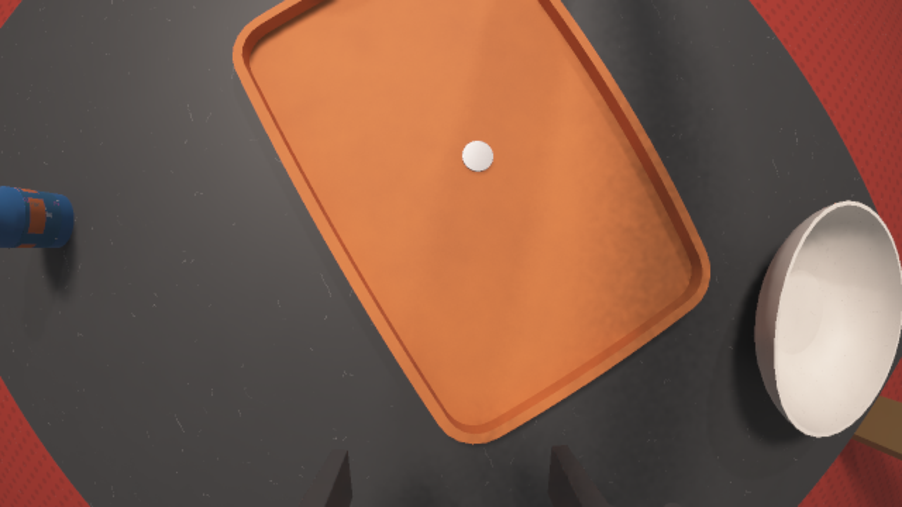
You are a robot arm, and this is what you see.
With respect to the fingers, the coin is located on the right.
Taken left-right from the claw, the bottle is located 28.4 cm to the left.
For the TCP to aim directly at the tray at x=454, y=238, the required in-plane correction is 0.6 cm to the right and 7.3 cm up.
